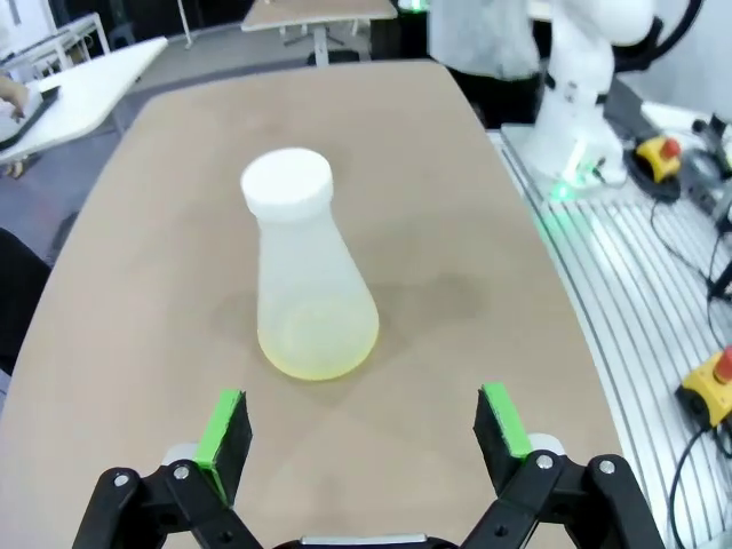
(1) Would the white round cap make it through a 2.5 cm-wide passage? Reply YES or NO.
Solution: NO
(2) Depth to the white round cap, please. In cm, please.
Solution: The camera is 22.2 cm from the white round cap.
